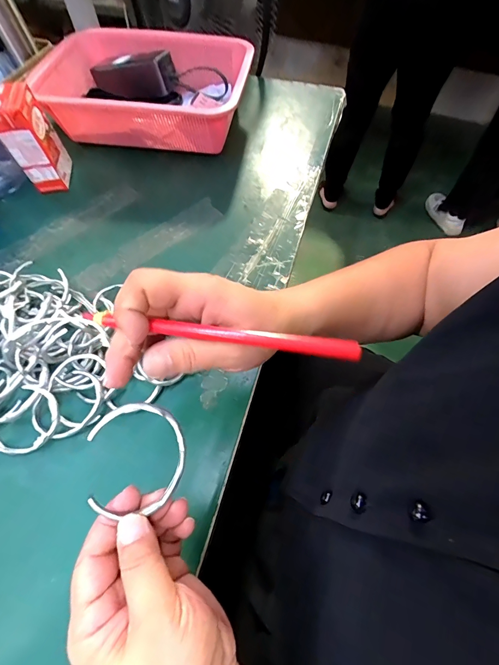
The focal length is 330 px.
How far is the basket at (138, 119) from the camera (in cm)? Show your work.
Edges: (25, 79), (240, 97)
Physical size ~ 33.4 cm
Size in pixels = sqrt((240 - 25)**2 + (97 - 79)**2) = 216 px
Depth = focal length * physical size / size in pixels = 330 * 33.4 / 216 = 51.0 cm
